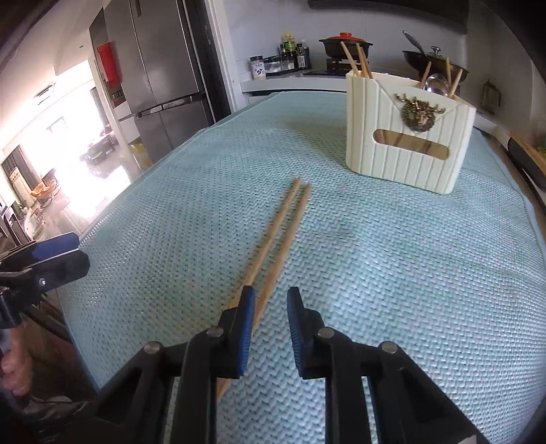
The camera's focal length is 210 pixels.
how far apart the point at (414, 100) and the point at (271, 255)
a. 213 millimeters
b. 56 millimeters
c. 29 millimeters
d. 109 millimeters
a
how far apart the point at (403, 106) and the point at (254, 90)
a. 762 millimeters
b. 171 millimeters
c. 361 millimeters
a
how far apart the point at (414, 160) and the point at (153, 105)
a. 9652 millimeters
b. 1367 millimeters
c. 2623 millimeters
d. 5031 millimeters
b
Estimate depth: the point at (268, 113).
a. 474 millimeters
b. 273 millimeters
a
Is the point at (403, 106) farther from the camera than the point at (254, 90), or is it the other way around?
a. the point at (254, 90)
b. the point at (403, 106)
a
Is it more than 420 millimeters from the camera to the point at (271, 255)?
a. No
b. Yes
a
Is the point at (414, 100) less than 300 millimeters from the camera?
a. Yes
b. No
a
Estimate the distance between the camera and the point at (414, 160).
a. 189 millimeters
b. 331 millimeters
a
